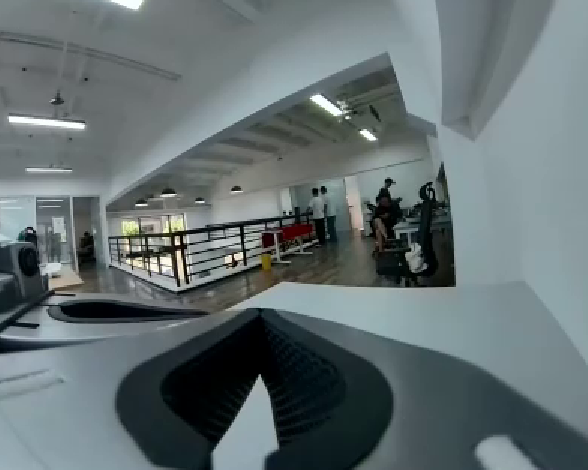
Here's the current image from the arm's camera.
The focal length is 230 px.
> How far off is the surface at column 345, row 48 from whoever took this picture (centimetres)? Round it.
149 cm
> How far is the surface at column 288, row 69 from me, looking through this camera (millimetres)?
1776 mm
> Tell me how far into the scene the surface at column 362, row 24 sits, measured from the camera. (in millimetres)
1368 mm
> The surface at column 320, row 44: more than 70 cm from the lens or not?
yes
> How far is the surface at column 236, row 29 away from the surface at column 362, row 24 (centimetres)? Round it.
145 cm
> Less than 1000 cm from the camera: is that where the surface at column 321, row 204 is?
yes
